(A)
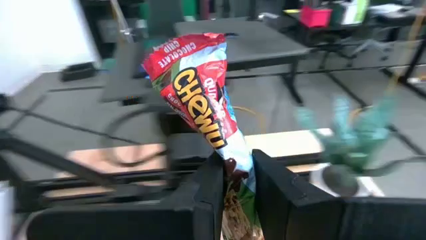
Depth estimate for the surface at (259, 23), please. 1.17 meters
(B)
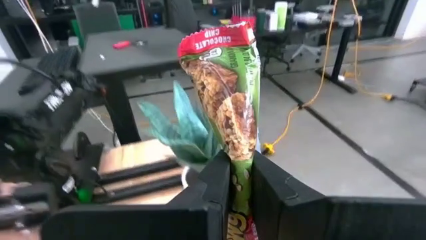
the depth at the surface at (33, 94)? 0.40 meters
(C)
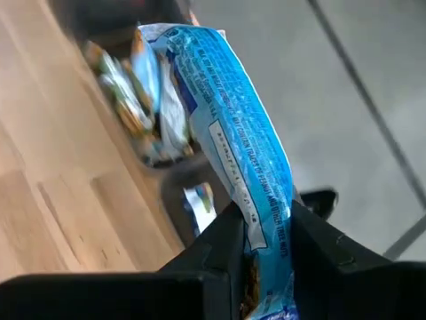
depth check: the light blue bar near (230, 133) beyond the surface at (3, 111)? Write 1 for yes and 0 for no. 0
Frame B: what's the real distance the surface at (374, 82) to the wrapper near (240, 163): 3.49 meters
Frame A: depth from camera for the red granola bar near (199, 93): 0.08 meters
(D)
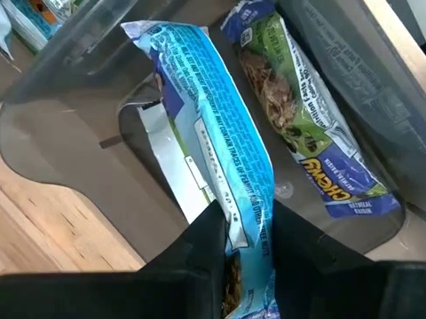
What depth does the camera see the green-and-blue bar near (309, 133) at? 0.15 meters
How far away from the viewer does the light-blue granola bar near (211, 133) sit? 0.09 meters
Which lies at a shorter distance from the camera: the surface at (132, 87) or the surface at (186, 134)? the surface at (186, 134)
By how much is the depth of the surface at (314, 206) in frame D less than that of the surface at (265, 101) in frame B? 2.35 meters
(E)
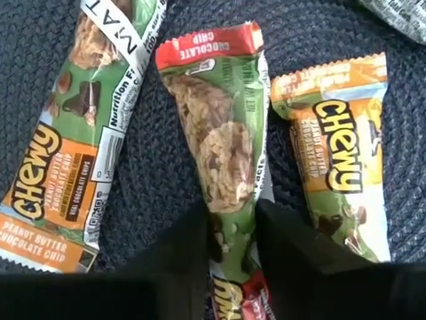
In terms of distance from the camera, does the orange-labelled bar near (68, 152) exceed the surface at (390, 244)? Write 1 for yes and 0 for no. 0
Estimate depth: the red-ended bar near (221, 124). 0.09 meters
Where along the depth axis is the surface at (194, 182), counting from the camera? 0.12 meters
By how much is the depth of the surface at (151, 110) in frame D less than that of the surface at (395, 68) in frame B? 3.02 meters
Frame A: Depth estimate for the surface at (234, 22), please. 1.18 meters
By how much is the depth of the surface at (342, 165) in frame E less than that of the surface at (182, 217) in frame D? 0.10 meters
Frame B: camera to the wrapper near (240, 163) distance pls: 0.09 meters
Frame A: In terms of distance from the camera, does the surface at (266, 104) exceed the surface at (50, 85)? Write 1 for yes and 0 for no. 0
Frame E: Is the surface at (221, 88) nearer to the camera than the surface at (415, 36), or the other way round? the surface at (221, 88)
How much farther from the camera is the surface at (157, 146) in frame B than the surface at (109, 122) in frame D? 0.40 meters
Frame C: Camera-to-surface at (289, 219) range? 0.09 meters
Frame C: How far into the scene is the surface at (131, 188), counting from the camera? 0.35 meters
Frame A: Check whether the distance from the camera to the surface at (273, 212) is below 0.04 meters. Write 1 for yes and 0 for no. 0
